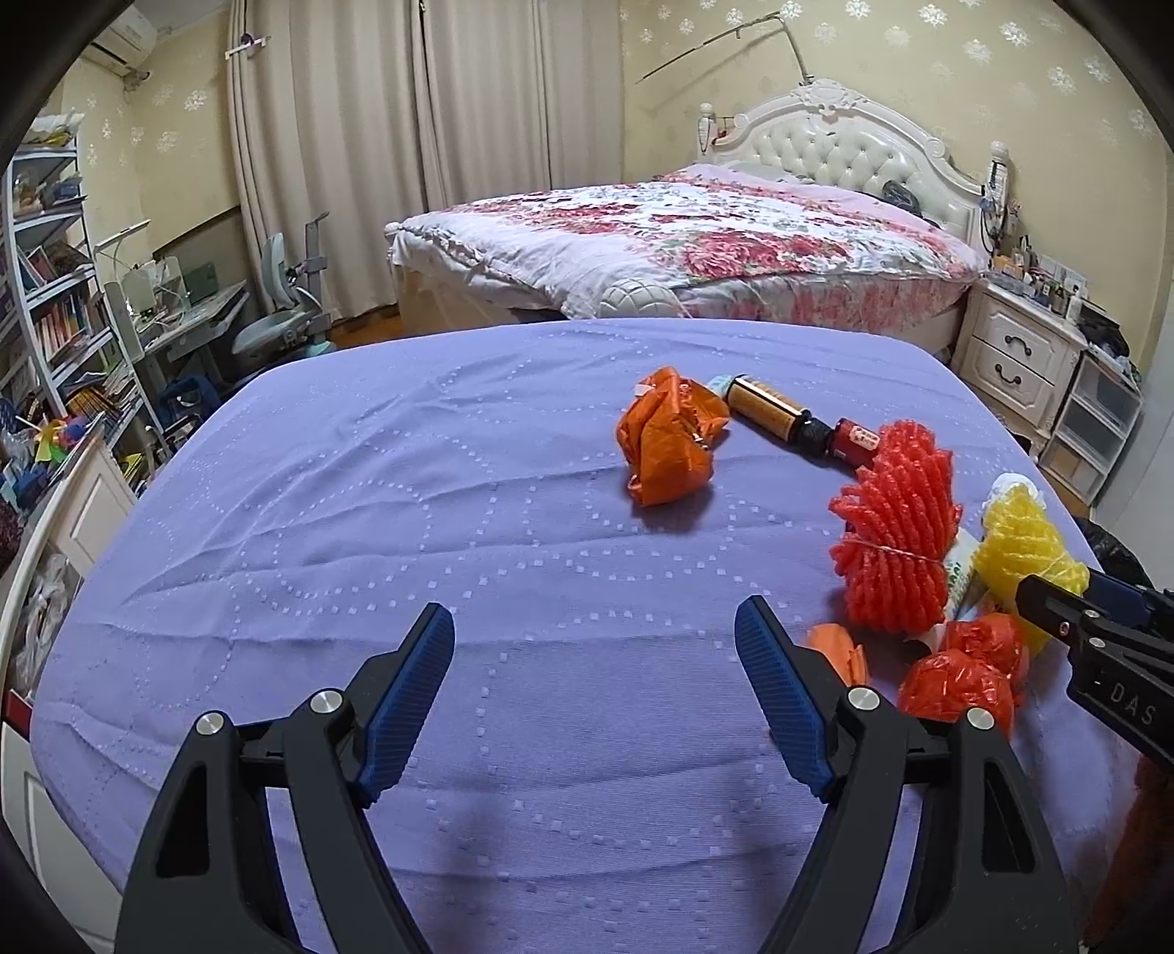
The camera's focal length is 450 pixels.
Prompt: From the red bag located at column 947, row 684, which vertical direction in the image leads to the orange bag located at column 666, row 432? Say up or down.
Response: Up

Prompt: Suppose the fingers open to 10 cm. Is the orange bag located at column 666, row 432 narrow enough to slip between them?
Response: Yes

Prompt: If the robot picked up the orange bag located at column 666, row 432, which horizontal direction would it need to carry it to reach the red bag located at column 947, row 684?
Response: Right

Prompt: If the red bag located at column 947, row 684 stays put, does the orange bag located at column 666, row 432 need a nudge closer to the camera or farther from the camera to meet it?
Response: Closer

